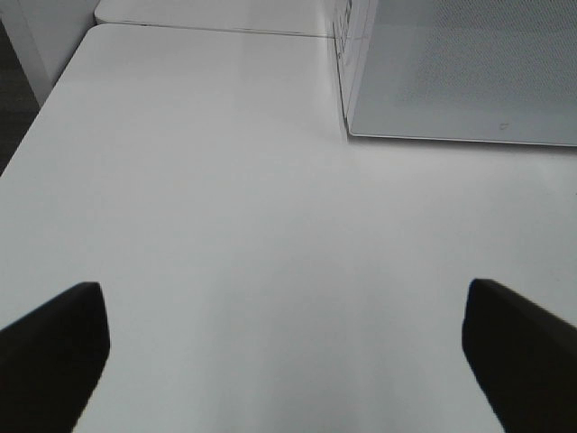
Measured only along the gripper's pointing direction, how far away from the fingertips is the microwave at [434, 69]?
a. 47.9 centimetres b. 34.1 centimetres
b
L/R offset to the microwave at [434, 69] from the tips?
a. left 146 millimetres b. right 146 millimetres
b
